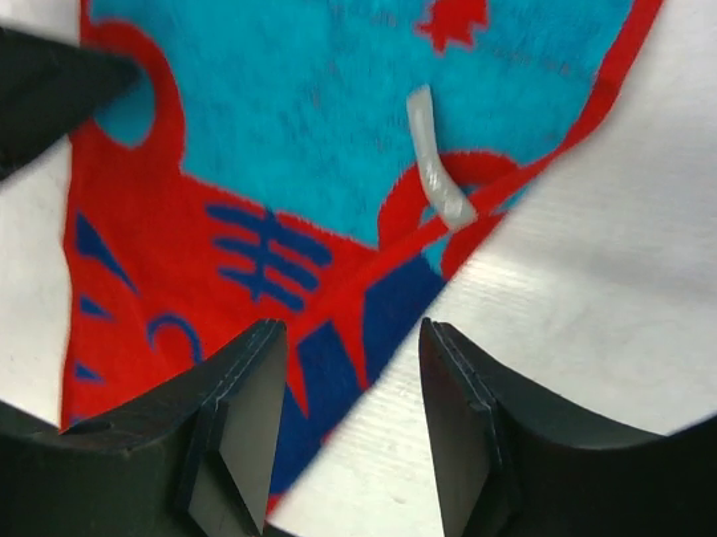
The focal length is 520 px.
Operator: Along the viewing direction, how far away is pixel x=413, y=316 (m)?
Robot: It's 0.247 m away.
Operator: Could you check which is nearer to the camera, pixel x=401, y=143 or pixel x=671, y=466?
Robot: Pixel x=671, y=466, it seems.
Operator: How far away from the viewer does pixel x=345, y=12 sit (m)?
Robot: It's 0.217 m away.
